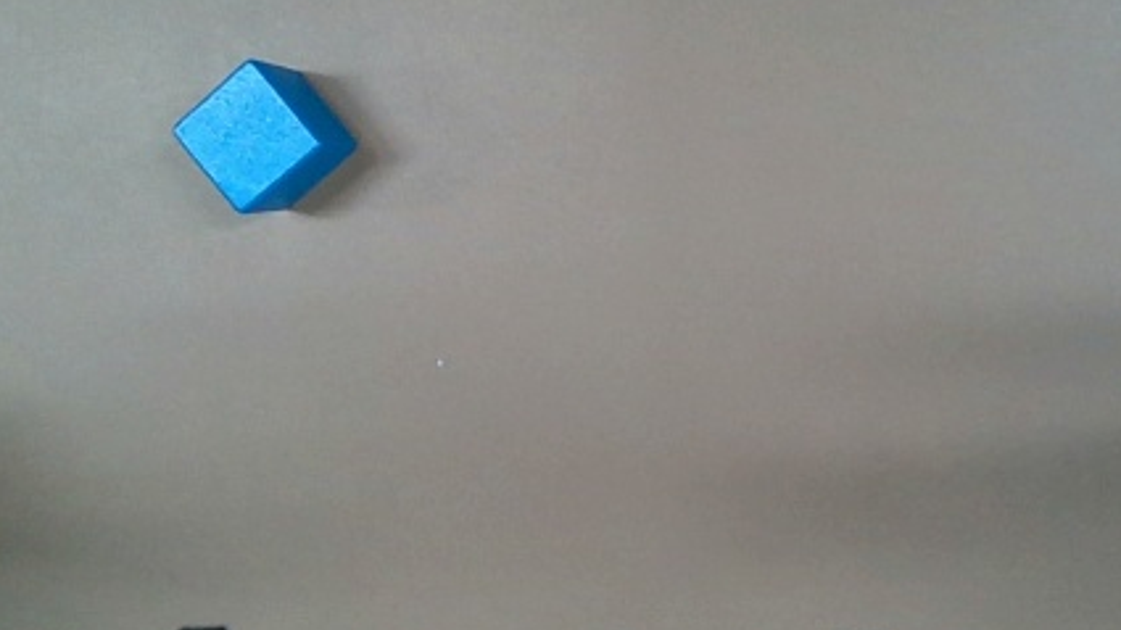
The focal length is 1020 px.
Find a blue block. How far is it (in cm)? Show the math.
Position in the image: (267, 138)
Edges: (211, 181), (317, 93)
Apparent size = sqrt((317 - 211)^2 + (181 - 93)^2) = 138 px
Real size: about 6.2 cm
Distance = focal length * real size / apparent size = 1020 * 6.2 / 138 = 45.8 cm
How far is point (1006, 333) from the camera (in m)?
0.474
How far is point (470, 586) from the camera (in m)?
0.507
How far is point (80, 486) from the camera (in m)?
0.514
